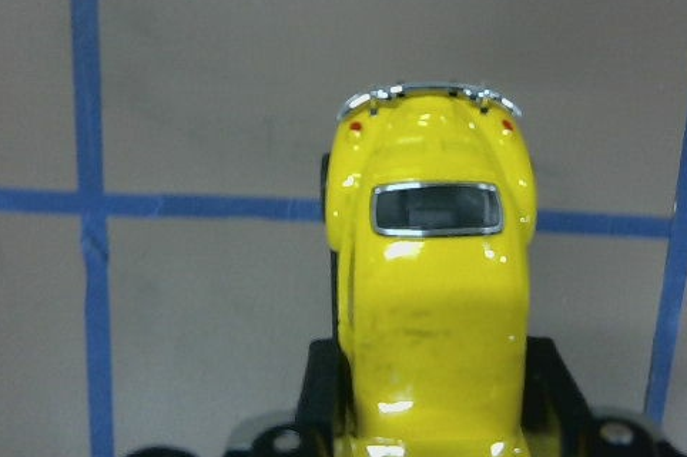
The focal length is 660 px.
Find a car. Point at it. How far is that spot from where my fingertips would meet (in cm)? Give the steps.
Where the fingertips would meet: at (432, 382), depth: about 16.0 cm
Car: at (428, 174), depth: about 14.4 cm
Forward = object depth - fingertip depth = 14.4 - 16.0 = -1.6 cm
Right of the fingertips: about -0.2 cm
Down from the fingertips: about -5.1 cm
Straight-line distance = sqrt(forward^2 + right^2 + down^2) = sqrt((-1.6)^2 + (-0.2)^2 + (-5.1)^2) = 5.3 cm
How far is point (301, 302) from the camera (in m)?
0.276
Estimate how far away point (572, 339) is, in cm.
28.4
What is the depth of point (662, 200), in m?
0.274
